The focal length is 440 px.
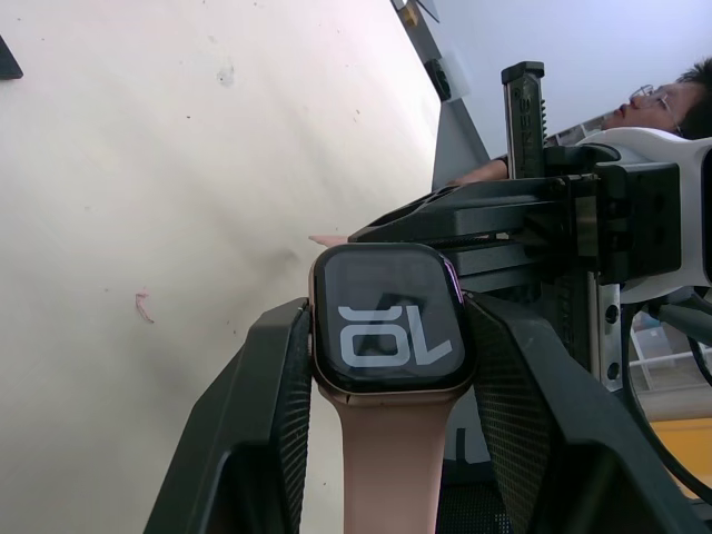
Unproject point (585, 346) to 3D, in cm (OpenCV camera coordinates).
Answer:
(7.6, 2.6, 13.6)

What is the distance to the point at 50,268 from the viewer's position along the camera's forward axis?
0.122 meters

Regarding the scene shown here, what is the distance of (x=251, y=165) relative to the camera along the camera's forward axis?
0.204m

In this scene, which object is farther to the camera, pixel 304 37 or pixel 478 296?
pixel 304 37

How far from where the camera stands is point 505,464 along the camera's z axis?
0.250 ft

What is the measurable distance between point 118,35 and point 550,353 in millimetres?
182

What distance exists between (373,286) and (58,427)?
0.296 feet

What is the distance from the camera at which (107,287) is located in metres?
0.132

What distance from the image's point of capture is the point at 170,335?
0.476ft

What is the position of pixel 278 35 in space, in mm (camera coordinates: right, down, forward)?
(-41, -136, 258)

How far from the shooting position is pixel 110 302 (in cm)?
13.2

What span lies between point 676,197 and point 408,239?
3.31 inches

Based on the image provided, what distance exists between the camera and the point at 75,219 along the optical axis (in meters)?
0.131

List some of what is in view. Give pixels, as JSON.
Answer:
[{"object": "person", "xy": [669, 101]}]

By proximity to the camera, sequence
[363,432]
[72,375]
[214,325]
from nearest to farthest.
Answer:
[363,432] → [72,375] → [214,325]

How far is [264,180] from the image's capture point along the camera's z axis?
0.208 m

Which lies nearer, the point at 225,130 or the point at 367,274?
the point at 367,274
